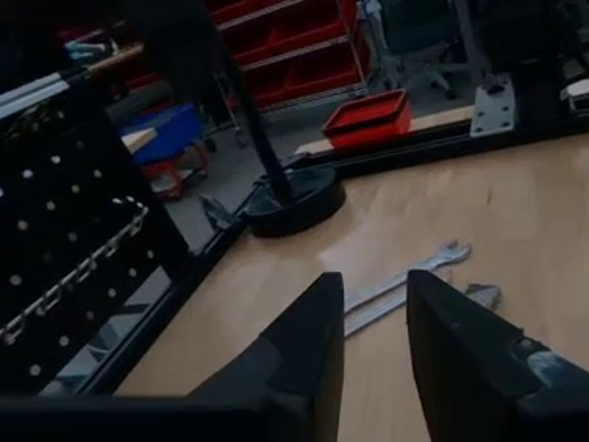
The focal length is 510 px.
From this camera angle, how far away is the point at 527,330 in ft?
1.07

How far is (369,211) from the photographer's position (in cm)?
56.6

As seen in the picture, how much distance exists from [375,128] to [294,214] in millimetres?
202

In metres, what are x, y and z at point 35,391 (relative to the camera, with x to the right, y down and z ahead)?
(-0.201, 0.132, 0.408)

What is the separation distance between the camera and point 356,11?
11.656 ft

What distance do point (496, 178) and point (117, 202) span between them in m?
0.39

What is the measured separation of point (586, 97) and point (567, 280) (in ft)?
1.03

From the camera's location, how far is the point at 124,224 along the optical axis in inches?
20.24

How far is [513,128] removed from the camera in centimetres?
56.2

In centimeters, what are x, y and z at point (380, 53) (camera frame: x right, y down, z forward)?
(62.8, -121.8, 361.7)

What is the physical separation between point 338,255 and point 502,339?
436mm

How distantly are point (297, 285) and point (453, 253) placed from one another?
149 millimetres

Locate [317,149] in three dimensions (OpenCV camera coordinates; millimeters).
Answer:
(37, -110, 769)

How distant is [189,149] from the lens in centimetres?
368.0

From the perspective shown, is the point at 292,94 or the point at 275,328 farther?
the point at 292,94

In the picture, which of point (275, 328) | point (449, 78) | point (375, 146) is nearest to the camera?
point (275, 328)

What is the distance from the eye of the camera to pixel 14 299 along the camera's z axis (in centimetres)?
40.7

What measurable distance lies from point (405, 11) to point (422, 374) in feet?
12.15

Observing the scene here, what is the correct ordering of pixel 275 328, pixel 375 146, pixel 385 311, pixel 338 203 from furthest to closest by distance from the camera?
pixel 375 146 → pixel 338 203 → pixel 385 311 → pixel 275 328

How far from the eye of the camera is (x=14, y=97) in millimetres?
412

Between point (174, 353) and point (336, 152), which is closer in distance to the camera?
point (174, 353)

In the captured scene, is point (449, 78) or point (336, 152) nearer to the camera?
point (336, 152)

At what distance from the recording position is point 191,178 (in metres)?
3.58
